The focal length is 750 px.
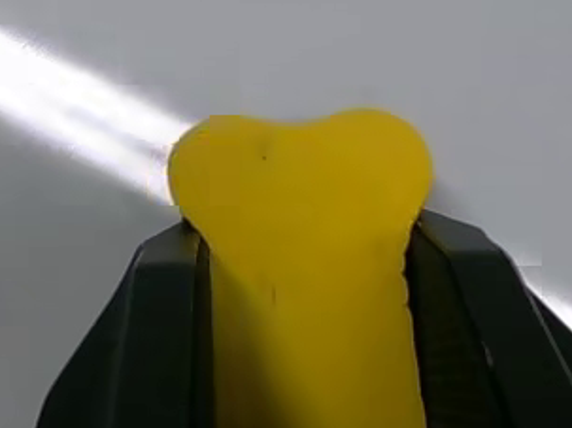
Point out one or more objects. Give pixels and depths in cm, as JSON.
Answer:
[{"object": "eraser", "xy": [301, 193], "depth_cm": 9.6}]

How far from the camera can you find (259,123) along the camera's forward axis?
100 millimetres

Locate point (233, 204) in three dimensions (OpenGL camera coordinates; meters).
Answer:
(-0.007, 0.001, -0.095)

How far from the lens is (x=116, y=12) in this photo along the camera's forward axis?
0.404 feet

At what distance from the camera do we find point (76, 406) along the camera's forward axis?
0.220 ft

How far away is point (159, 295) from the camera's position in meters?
0.076

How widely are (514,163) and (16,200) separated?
0.078 meters

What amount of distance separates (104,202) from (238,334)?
0.037 m

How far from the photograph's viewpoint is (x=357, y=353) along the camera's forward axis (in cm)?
9.1

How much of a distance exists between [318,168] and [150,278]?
2.9 centimetres

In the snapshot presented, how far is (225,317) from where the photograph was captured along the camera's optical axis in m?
0.092

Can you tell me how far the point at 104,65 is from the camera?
121 millimetres

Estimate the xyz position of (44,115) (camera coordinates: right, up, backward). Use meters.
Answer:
(-0.040, 0.016, -0.119)

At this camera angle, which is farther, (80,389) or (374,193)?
(374,193)

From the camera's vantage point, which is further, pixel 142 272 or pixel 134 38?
pixel 134 38

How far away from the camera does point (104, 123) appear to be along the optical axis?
11.9 centimetres

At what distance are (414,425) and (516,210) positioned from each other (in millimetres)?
41
